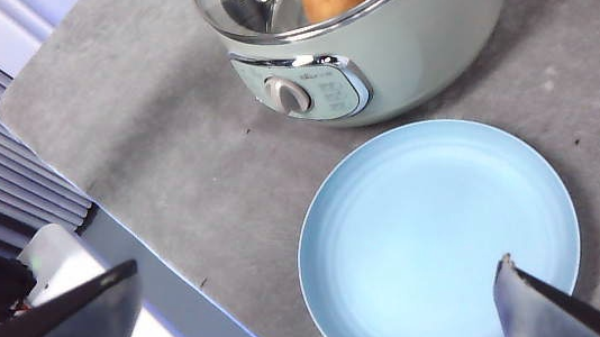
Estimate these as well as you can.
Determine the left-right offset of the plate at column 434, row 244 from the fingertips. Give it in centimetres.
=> Best guess: 8.6 centimeters right.
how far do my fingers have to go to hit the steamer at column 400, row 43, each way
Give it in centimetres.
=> 5.7 centimeters right, 3.0 centimeters up and 25.3 centimeters forward in the gripper frame.
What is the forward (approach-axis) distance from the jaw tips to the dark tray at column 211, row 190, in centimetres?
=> I don't see the dark tray anywhere in the frame.
